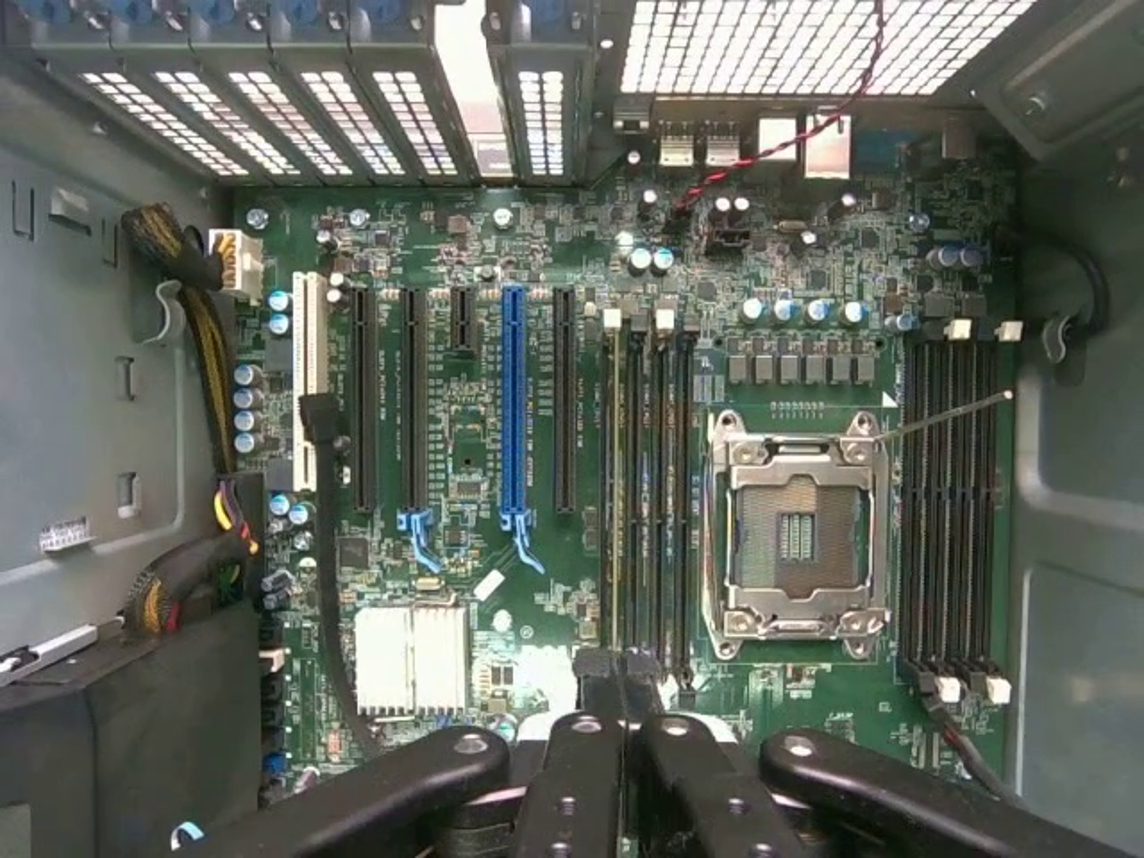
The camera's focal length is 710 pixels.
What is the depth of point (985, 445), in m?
0.291
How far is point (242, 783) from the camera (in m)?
0.259
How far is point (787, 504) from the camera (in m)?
0.292
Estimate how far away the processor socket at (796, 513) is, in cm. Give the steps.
True size ≈ 8.5 cm
Opposite edges: (796, 435), (796, 639)
Size in the image = 639 − 435 = 204 px
Depth = focal length × true size ÷ size in the image = 710 × 8.5 ÷ 204 = 29.6 cm
